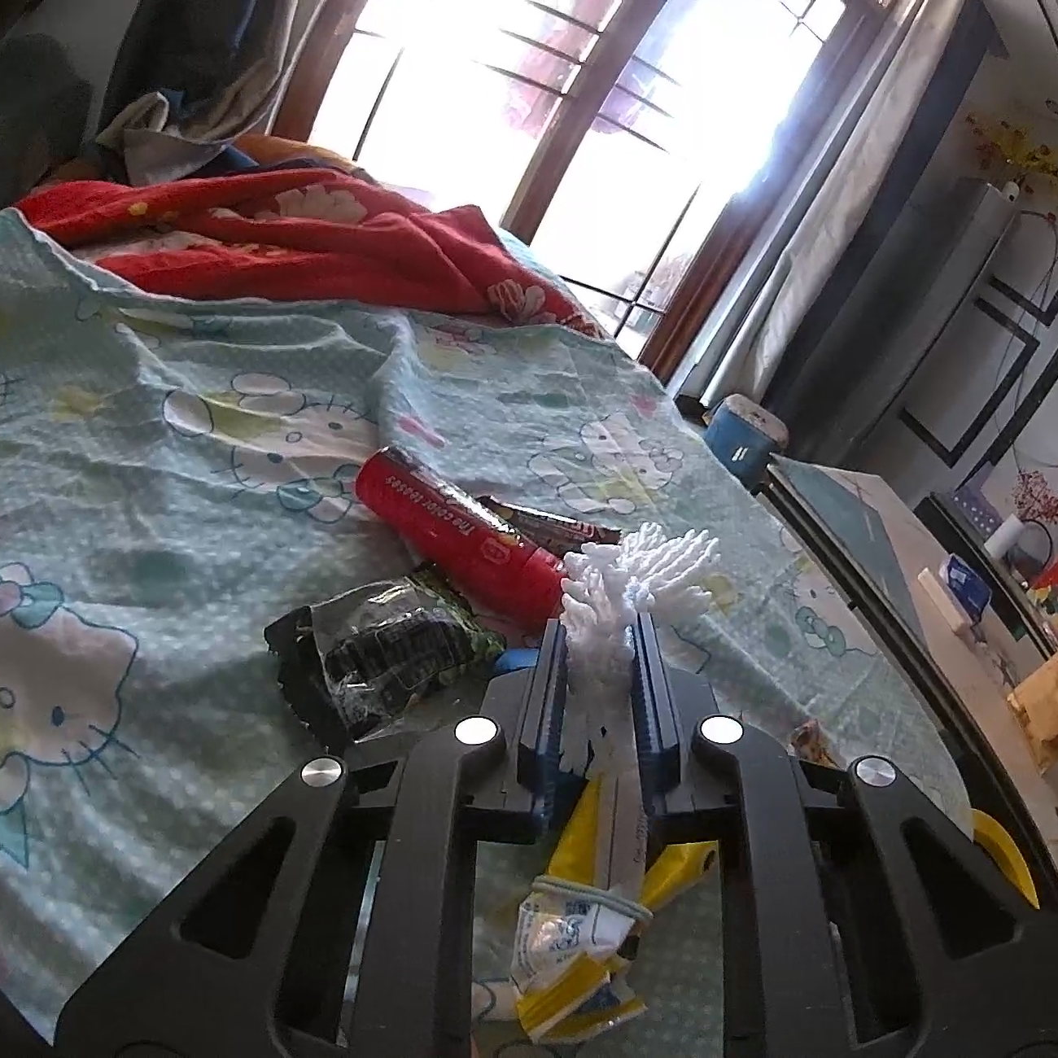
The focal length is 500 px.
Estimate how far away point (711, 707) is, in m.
0.09
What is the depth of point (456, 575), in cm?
18.6
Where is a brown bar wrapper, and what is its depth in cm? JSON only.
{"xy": [558, 534], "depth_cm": 23.2}
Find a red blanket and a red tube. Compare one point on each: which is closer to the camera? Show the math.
Red blanket: at (291, 233), depth ≈ 30.4 cm
Red tube: at (459, 534), depth ≈ 18.4 cm
Comparison: 18.4 < 30.4
Closer: red tube
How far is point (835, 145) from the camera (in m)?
1.35
